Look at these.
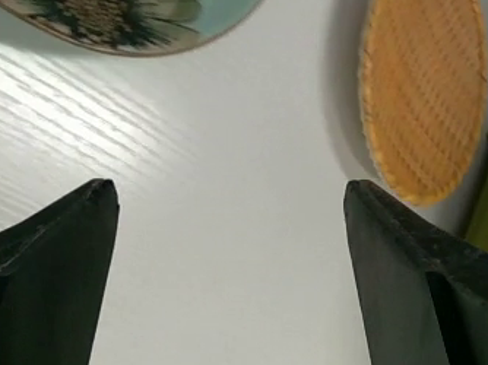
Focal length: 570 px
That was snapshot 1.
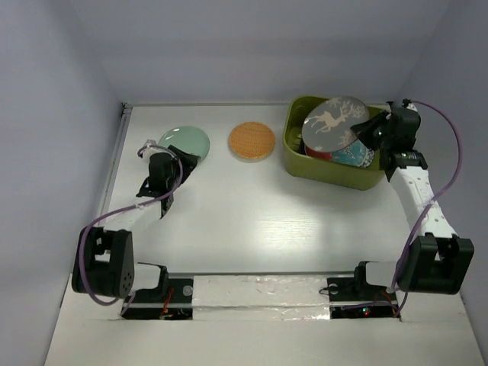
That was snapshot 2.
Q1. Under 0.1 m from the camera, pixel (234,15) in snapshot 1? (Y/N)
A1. N

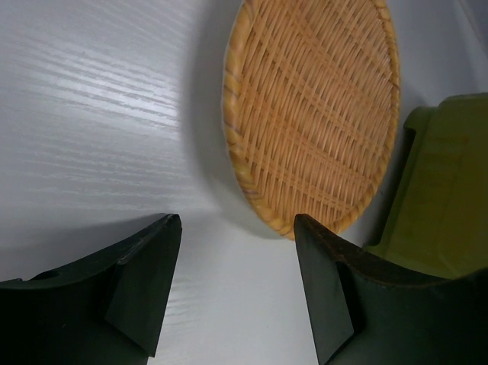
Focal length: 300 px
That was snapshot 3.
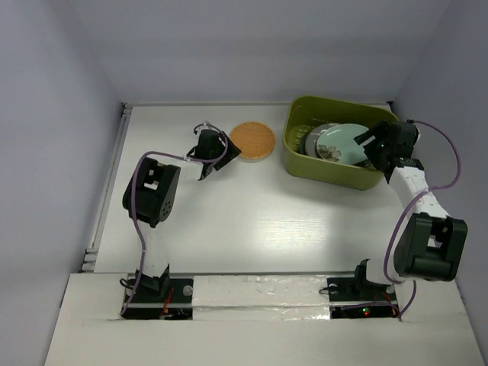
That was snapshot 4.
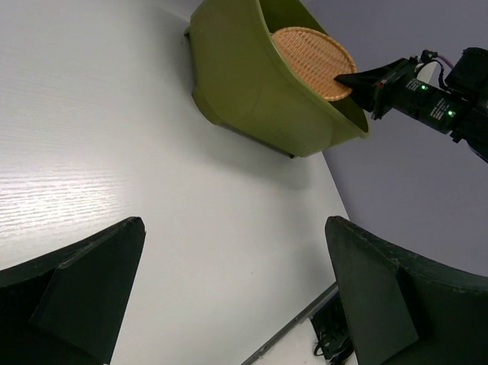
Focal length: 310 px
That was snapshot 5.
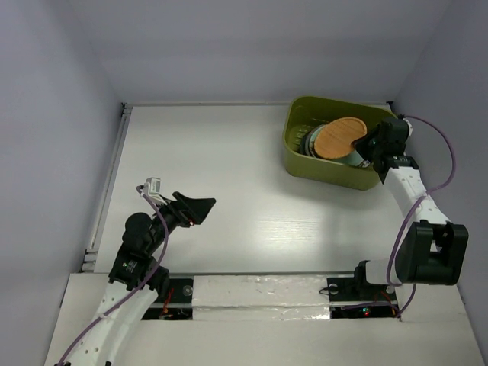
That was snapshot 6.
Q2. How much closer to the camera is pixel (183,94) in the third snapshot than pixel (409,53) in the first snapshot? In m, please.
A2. 0.234 m

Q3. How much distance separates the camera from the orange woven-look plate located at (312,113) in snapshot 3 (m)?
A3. 0.192 m

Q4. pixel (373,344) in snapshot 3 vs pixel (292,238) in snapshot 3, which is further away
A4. pixel (292,238) in snapshot 3

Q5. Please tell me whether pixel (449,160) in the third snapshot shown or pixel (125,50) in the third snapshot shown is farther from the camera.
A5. pixel (449,160) in the third snapshot shown

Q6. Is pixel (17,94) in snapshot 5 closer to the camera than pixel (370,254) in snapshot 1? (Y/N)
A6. N

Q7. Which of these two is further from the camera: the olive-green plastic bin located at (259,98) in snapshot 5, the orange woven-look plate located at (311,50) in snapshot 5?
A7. the orange woven-look plate

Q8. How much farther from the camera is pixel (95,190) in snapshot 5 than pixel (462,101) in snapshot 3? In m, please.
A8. 0.050 m

